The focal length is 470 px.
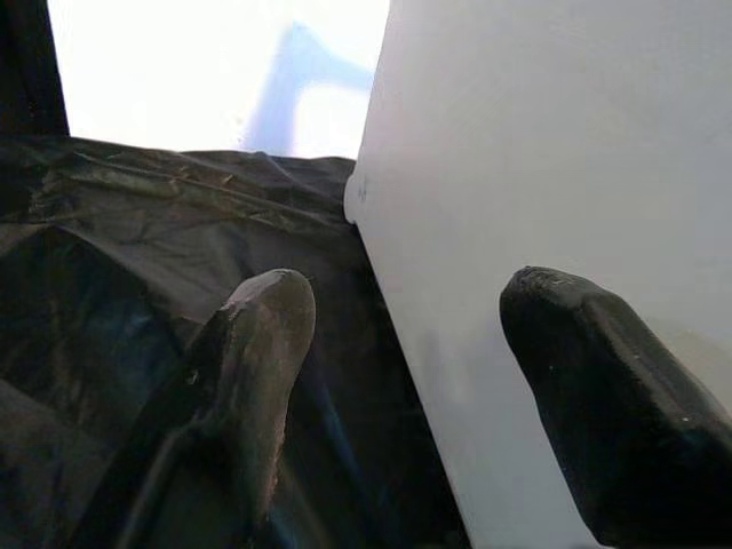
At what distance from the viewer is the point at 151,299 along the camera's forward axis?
1.127 feet

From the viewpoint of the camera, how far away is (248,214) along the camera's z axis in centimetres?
46.0

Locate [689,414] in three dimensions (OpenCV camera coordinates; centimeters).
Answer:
(3.9, 1.7, 5.6)

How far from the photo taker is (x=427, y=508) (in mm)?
285

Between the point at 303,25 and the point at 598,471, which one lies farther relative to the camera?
the point at 303,25

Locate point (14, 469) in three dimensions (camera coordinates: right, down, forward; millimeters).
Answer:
(-180, 98, 231)

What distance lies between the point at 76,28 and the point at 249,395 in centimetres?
57.9

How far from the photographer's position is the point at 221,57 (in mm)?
552

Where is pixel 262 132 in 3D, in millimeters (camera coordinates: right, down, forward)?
(-148, -192, 624)

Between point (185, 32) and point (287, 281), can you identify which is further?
point (185, 32)

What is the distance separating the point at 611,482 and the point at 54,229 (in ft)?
1.39

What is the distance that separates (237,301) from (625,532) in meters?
0.07

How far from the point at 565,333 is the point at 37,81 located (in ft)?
2.00

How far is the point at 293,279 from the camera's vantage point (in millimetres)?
98

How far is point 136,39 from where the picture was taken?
1.666 feet

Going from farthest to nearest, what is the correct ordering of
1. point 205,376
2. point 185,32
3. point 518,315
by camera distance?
point 185,32, point 518,315, point 205,376

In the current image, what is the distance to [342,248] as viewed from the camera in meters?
0.47

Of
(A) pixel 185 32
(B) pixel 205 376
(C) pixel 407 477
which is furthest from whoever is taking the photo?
(A) pixel 185 32

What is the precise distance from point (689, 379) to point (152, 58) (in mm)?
607

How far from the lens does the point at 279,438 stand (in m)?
0.08

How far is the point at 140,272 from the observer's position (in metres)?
0.36

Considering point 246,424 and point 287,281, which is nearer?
point 246,424
